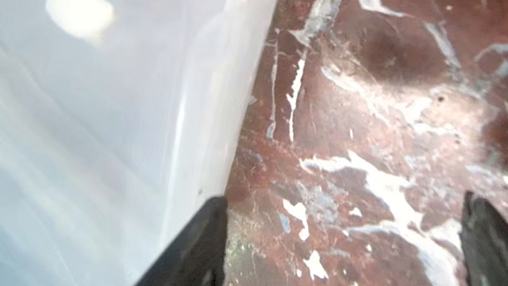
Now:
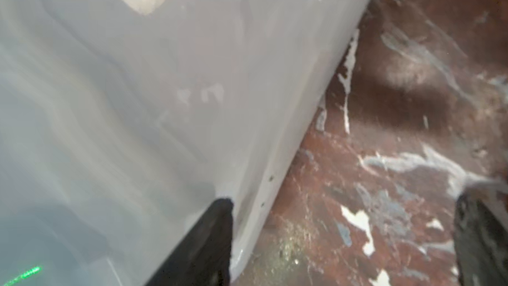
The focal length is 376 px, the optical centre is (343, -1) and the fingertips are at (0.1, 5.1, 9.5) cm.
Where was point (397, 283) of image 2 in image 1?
[325, 261]
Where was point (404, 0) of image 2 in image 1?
[338, 43]
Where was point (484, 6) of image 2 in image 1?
[393, 54]
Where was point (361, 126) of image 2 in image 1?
[303, 135]
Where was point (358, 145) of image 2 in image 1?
[299, 150]
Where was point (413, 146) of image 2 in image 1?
[341, 151]
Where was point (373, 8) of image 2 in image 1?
[315, 46]
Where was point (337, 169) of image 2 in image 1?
[281, 169]
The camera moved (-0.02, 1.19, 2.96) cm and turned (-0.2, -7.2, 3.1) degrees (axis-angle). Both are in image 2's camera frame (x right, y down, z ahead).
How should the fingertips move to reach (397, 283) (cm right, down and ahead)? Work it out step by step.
In image 1: (325, 261)
Lens distortion: small, but non-square pixels can throw off triangulation
Estimated depth: about 11.9 cm
Right of the camera: about 1.7 cm
Down from the camera: about 8.4 cm
Offset = (right, down, depth) - fingertips = (1.7, 8.4, 11.9) - (0.1, 5.1, 9.5) = (1.6, 3.3, 2.4) cm
Between the fingers? no
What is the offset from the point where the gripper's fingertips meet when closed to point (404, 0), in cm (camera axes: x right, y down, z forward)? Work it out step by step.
In image 1: (338, 43)
Lens distortion: small, but non-square pixels can throw off triangulation
Estimated depth: about 8.8 cm
Right of the camera = (x - centre x) * depth / focal length = (404 - 343) * 8.8 / 376 = 1.4 cm
Down from the camera = (y - centre y) * depth / focal length = (0 - (-1)) * 8.8 / 376 = 0.0 cm
Offset = (right, down, depth) - fingertips = (1.4, 0.0, 8.8) - (0.1, 5.1, 9.5) = (1.3, -5.1, -0.7) cm
Between the fingers? no
